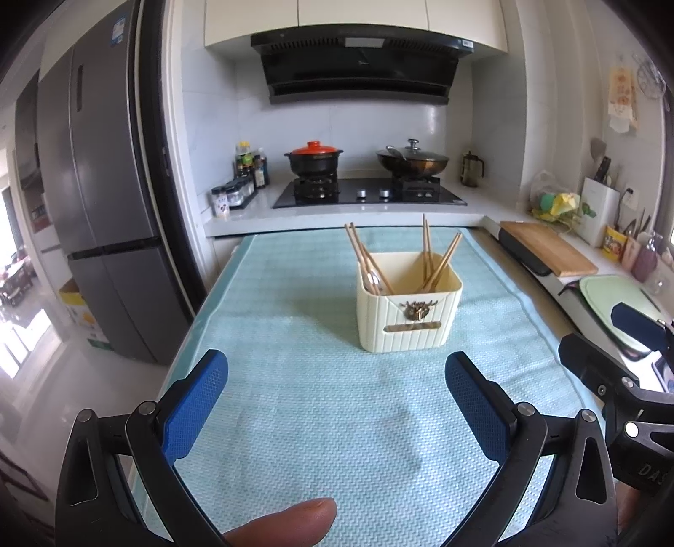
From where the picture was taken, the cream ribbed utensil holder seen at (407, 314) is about 37.7 cm away.
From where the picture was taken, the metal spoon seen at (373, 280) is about 44.7 cm away.
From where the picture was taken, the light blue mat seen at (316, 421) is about 33.0 cm away.
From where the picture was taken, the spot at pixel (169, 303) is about 96.1 cm away.
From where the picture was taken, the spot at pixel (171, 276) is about 88.8 cm away.
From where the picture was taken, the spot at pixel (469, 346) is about 42.2 cm away.
